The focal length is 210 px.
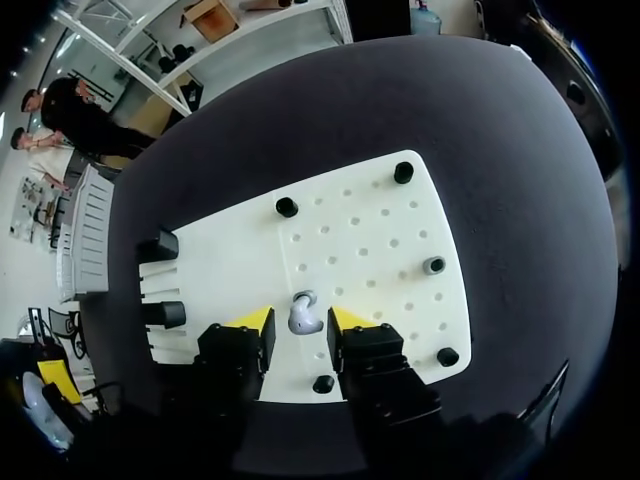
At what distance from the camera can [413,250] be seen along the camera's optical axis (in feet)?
0.386

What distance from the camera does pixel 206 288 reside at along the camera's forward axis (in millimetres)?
155

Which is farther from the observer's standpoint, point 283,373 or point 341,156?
point 341,156

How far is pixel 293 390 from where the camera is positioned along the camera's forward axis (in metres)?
0.119

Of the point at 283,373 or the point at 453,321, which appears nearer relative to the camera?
the point at 453,321

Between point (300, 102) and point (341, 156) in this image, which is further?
point (300, 102)

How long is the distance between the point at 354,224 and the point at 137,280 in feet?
0.845

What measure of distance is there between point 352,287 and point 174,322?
144 mm

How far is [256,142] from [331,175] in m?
0.083

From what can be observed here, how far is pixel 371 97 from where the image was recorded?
0.503ft

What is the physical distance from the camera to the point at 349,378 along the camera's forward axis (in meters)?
0.065

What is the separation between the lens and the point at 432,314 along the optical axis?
0.106m

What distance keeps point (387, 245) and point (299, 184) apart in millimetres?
74

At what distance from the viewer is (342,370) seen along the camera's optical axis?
7.1 cm

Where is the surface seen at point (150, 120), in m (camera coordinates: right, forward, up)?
(-1.901, 1.753, 1.368)

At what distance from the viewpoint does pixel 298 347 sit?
0.411 feet

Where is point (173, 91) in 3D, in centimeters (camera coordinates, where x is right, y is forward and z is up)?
(-94.6, 101.2, 100.2)
